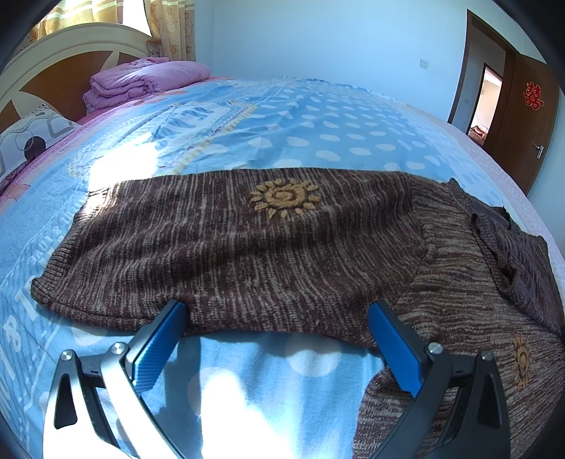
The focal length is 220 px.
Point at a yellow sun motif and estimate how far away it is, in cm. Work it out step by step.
Pixel: (284, 198)
Edges: (253, 204), (317, 190)
Apparent span = √((317 − 253)² + (204 − 190)²) = 66 px
Real span ≈ 5.2 cm
Distance from the camera = focal length × real span ÷ apparent span = 220 × 5.2 ÷ 66 = 17.3 cm
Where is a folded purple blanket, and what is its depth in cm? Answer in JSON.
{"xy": [141, 81], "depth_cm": 54.6}
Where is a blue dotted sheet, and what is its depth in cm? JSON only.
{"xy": [317, 123], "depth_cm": 33.0}
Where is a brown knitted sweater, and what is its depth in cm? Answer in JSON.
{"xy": [247, 247], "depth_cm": 12.8}
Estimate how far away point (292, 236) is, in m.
0.135
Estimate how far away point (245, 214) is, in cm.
15.2
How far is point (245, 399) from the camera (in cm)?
7.7
